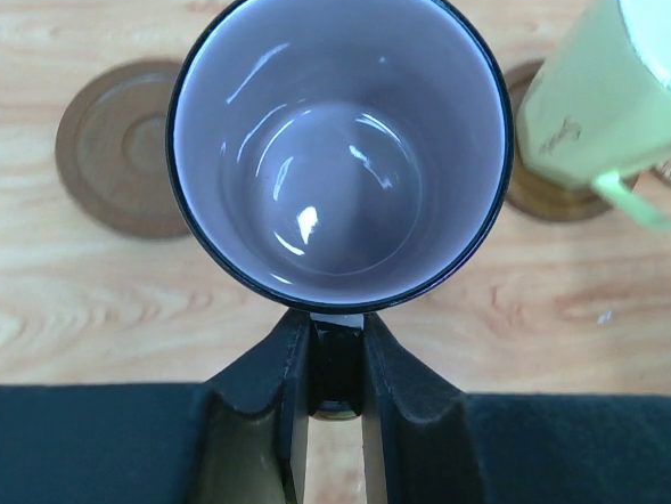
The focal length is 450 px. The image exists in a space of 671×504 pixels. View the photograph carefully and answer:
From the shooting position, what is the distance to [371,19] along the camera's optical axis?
0.411 ft

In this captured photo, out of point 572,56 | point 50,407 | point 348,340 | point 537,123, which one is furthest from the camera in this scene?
point 537,123

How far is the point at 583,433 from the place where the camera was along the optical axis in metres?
0.032

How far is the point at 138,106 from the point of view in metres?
0.262

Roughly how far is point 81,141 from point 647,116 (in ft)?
0.934

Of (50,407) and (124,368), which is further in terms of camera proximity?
(124,368)

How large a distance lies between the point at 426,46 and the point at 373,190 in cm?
4.9

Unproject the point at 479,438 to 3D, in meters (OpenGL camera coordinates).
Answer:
(0.011, -0.015, -0.035)

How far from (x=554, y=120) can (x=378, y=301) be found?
0.540ft

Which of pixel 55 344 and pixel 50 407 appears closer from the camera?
pixel 50 407

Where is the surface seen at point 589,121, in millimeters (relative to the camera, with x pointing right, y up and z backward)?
(117, 60, -203)

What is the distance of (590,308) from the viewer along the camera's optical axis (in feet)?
0.880

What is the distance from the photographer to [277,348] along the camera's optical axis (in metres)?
0.103

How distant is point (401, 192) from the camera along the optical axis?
0.155 meters

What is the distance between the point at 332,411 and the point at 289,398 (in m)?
0.053

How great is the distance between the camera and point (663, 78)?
0.167 meters

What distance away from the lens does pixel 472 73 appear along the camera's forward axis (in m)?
0.119

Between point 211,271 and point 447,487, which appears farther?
point 211,271

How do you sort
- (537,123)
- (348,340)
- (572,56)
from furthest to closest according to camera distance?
1. (537,123)
2. (572,56)
3. (348,340)

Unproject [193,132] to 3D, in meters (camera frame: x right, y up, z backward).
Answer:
(-0.037, 0.031, -0.116)

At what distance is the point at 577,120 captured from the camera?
0.209 m

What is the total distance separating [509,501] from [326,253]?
0.127 metres

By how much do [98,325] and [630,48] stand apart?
28.1 cm
